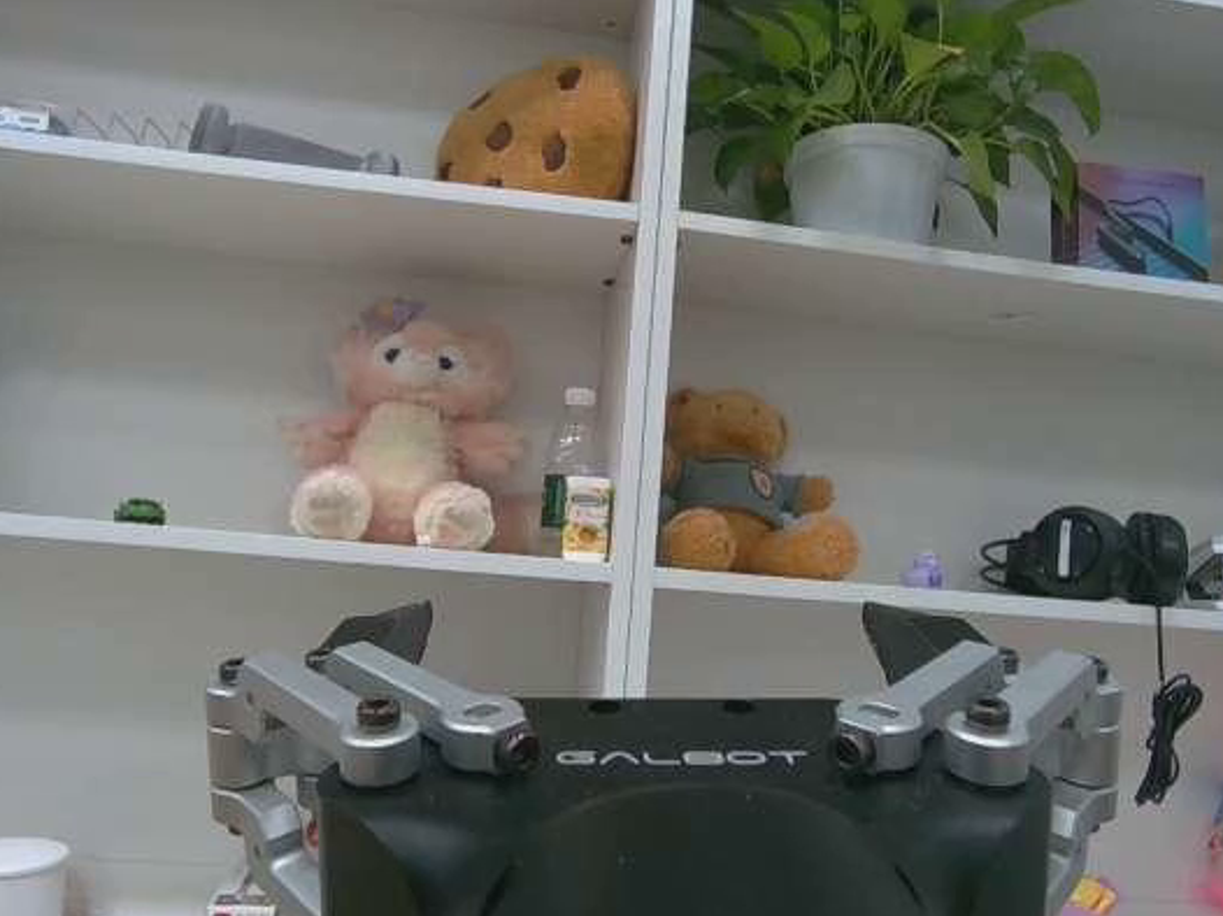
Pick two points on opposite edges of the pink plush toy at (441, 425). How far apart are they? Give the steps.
True size: about 19.5 cm
Edges: (327, 416), (517, 432)
Size in pixels = sqrt((517 - 327)^2 + (432 - 416)^2) = 191 px
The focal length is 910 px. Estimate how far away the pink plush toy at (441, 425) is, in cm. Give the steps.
Depth = focal length * true size / size in pixels = 910 * 19.5 / 191 = 92.9 cm
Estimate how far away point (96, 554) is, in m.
0.982
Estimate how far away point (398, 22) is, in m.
1.134
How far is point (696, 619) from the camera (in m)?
1.066
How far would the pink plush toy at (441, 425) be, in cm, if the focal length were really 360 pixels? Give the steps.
Depth = focal length * true size / size in pixels = 360 * 19.5 / 191 = 36.8 cm
